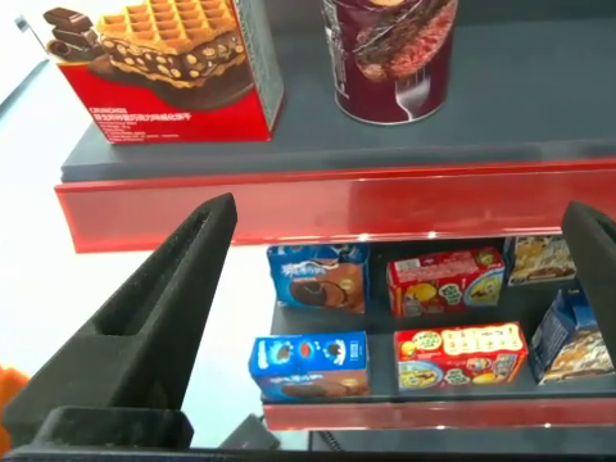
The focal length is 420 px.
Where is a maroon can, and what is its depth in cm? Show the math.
Location: (389, 58)
Edges: (331, 62), (449, 62)
Apparent size = 449 - 331 = 118 px
True size ≈ 6.3 cm
Distance from the camera = focal length · true size / apparent size = 420 · 6.3 / 118 = 22.4 cm
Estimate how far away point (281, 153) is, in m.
0.23
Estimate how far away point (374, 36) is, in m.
0.20
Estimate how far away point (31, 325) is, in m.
1.28
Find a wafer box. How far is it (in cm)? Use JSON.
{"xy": [167, 64], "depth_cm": 20.2}
